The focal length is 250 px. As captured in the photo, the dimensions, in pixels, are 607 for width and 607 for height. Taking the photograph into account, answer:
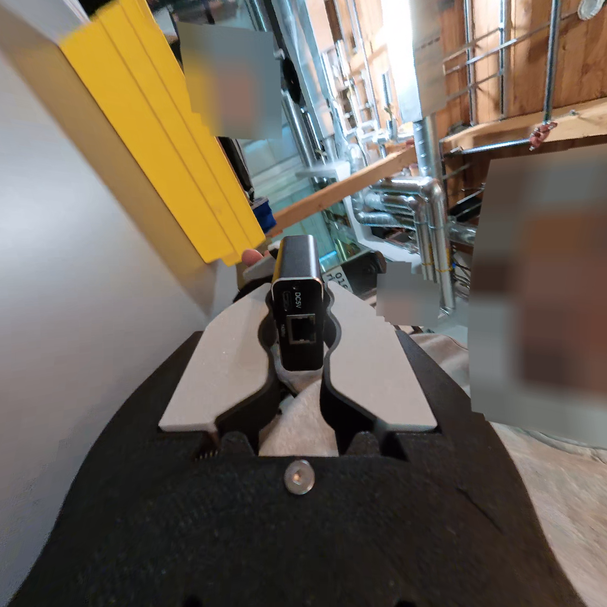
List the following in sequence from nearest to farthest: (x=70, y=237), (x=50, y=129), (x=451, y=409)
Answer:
(x=451, y=409) → (x=70, y=237) → (x=50, y=129)

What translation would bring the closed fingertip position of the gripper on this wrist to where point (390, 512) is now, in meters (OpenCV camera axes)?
(0.017, 0.046, -0.099)

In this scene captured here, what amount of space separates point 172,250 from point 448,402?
0.304 meters

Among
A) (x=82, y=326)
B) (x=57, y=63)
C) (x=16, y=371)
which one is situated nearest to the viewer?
(x=16, y=371)

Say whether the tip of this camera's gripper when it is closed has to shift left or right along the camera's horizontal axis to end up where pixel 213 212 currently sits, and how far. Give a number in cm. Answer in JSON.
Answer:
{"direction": "left", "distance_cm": 12.6}

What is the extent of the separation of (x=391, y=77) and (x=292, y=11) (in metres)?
2.966

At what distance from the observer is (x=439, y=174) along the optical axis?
2.651 meters

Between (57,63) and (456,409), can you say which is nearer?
(456,409)

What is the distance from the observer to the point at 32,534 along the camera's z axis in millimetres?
71

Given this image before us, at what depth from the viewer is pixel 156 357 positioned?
0.538 ft

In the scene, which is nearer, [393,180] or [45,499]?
[45,499]

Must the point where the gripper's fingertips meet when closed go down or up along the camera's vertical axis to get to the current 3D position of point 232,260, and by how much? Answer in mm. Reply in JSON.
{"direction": "up", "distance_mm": 58}

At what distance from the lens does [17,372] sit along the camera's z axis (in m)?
0.087

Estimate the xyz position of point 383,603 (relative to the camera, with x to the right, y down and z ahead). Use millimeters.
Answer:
(12, 43, 36)

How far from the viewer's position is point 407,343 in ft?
0.288

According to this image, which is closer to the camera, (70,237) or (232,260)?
(70,237)

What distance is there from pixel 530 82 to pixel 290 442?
339.3 cm

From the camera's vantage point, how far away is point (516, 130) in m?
2.079

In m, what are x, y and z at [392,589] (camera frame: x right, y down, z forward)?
(0.013, 0.042, 0.038)

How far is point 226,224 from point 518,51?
329.7 cm

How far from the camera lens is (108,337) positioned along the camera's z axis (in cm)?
13.4

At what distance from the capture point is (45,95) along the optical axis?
19.1 cm

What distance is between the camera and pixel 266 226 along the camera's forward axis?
212.1 cm

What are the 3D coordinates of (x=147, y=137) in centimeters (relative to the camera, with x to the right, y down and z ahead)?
(-18.9, -20.2, 30.9)

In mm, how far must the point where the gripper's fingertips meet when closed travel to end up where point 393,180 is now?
3342

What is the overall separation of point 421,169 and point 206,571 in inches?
128.51

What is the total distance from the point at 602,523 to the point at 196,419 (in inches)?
12.91
